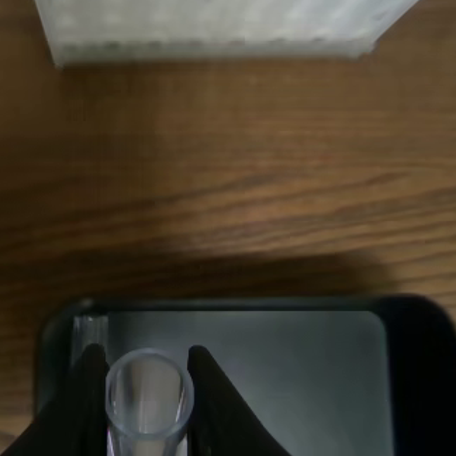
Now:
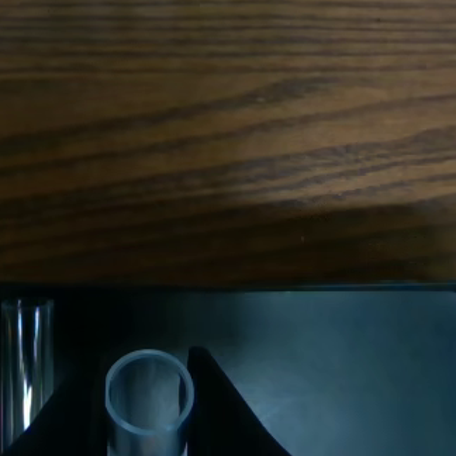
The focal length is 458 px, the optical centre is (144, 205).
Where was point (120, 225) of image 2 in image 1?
[148, 269]
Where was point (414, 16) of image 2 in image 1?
[333, 134]
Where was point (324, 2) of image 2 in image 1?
[276, 125]
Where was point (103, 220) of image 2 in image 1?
[137, 265]
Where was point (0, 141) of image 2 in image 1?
[70, 214]
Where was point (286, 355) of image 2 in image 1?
[259, 355]
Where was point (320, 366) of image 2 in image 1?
[282, 363]
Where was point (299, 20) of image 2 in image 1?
[260, 137]
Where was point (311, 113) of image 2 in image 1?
[270, 195]
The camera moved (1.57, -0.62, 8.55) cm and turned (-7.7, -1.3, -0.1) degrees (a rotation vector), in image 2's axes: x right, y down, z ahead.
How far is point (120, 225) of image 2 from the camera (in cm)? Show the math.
In image 1: (148, 269)
Lens distortion: small
Without the rotation = (148, 269) rotated by (7.7, 1.3, 0.1) degrees = (158, 207)
Disparity in x = 158 - 120 = 38 px
Pixels from centre = 158 - 144 = 14 px
Depth = (focal length * move right - pixels from centre * move ahead) / disparity = (458 * 1.57 - 14 * 8.55) / 38 = (719.06 - 119.7) / 38 = 599.36 / 38 = 15.8 cm
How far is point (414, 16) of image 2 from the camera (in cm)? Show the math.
In image 1: (333, 134)
Lens distortion: small
Without the rotation = (333, 134) rotated by (7.7, 1.3, 0.1) degrees = (352, 69)
Disparity in x = 352 - 414 = -62 px
Pixels from centre = 352 - 144 = 208 px
Depth = (focal length * move right - pixels from centre * move ahead) / disparity = (458 * 1.57 - 208 * 8.55) / (-62) = (719.06 - 1778.4) / (-62) = -1059.34 / (-62) = 17.1 cm
